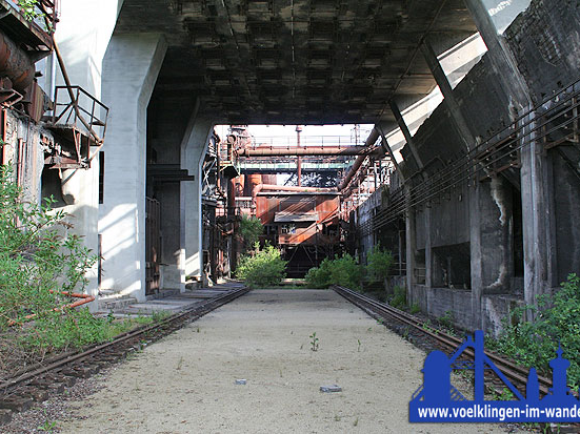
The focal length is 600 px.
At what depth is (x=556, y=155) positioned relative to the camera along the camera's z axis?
11031mm

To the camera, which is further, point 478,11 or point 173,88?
point 173,88

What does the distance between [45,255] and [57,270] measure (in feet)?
0.88

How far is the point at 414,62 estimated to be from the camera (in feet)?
73.2

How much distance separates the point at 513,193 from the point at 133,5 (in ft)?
39.1

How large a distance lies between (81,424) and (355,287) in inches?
1073

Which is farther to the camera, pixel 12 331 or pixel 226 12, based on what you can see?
pixel 226 12

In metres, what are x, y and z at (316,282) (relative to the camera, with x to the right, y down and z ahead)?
(1.57, 3.90, 35.89)

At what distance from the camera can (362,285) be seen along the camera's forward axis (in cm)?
3129

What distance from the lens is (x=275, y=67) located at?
22.6 m

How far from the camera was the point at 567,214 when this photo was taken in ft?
36.0

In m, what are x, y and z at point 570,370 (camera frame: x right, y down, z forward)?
(3.36, 1.84, 7.18)

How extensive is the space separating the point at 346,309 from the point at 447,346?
9.28 meters

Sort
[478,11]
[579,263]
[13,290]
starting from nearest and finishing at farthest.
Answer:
[13,290]
[579,263]
[478,11]

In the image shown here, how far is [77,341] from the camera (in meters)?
8.71

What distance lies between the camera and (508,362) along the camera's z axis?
8169 millimetres

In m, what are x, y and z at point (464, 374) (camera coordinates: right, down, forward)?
(2.06, 1.86, 7.06)

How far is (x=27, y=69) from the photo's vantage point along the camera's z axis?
10875mm

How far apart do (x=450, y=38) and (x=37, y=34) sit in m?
13.0

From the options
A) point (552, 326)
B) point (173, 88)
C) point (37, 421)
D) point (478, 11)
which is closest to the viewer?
point (37, 421)

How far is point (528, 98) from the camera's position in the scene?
11.5m

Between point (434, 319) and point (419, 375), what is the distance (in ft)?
37.4

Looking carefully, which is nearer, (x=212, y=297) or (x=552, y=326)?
(x=552, y=326)
